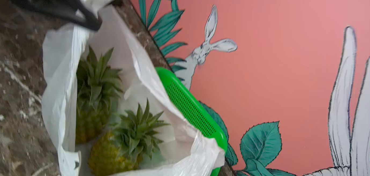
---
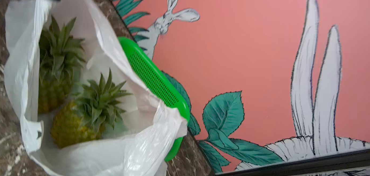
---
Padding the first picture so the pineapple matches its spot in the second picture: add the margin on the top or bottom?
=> Bottom.
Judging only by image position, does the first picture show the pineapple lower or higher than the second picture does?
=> Lower.
